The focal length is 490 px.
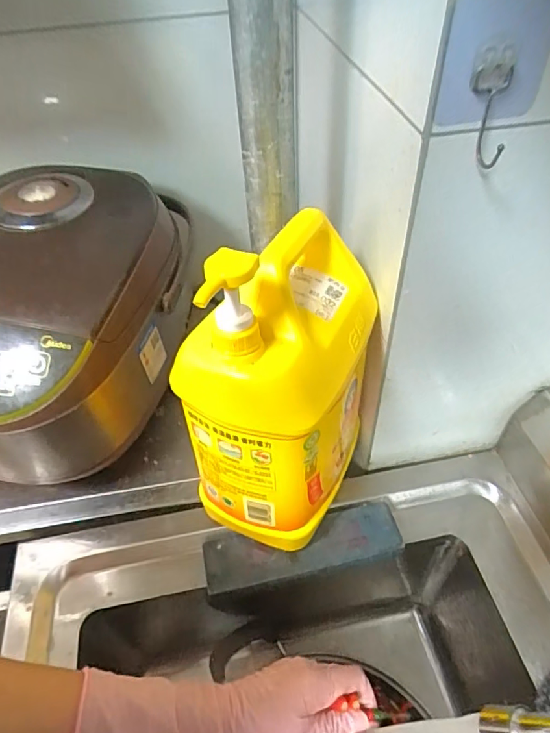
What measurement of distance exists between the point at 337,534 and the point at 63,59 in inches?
26.63

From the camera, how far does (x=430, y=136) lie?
306 millimetres

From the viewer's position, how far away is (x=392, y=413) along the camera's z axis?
1.719ft

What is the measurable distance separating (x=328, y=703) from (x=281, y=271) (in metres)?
0.319

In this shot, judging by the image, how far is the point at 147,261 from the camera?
49.1cm

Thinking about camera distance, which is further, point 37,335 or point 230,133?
point 230,133

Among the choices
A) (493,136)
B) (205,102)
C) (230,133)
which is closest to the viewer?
(493,136)

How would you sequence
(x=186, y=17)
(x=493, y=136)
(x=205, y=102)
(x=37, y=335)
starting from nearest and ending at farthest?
(x=493, y=136)
(x=37, y=335)
(x=186, y=17)
(x=205, y=102)

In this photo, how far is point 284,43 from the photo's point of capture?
35.0 cm

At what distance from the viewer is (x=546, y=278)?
40.7cm

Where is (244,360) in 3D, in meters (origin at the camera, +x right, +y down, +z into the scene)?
(-0.021, -0.004, 0.327)

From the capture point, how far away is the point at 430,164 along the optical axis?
0.320 meters

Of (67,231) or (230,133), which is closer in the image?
(67,231)

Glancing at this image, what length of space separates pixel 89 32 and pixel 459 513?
2.246ft

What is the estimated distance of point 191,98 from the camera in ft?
2.504

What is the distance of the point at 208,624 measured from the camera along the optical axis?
0.598m

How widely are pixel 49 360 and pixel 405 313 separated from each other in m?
0.307

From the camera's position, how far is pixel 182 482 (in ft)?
1.844

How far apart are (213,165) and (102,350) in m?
0.617

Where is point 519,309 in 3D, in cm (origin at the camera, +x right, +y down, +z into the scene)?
(21.5, -5.0, 42.9)

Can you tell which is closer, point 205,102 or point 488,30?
point 488,30

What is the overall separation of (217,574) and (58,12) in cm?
60.8

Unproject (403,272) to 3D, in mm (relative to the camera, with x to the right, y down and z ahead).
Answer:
(101, -74, 382)
